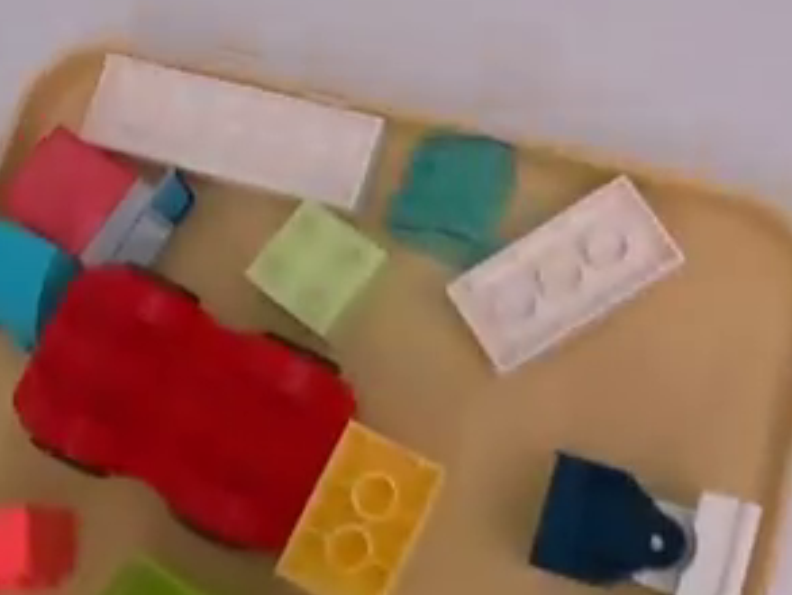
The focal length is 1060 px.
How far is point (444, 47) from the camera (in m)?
0.35
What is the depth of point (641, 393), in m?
0.31
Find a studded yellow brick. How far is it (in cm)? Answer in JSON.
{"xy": [363, 523], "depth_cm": 30.0}
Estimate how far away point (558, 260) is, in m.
0.31
